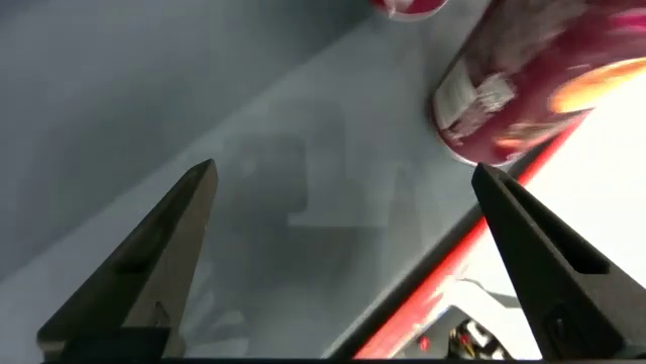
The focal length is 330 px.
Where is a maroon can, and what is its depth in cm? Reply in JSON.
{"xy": [550, 52], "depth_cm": 11.4}
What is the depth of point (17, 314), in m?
0.15
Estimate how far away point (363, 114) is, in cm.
19.6
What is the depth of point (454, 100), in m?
0.17
